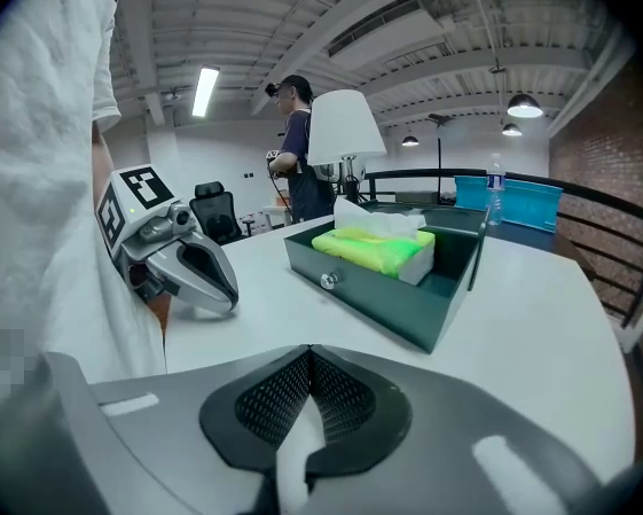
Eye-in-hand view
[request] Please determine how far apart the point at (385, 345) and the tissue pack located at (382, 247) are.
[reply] about 0.098 metres
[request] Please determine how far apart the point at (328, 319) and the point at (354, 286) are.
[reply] about 0.046 metres
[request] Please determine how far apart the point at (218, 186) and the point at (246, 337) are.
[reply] about 2.242 metres
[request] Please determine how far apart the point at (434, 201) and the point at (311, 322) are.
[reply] about 0.981 metres
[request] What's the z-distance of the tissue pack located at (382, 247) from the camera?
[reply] about 0.180 metres
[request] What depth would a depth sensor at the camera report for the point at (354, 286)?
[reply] about 0.175 metres
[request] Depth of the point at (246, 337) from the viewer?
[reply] about 0.164 metres
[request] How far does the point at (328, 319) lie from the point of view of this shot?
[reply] about 0.180 metres
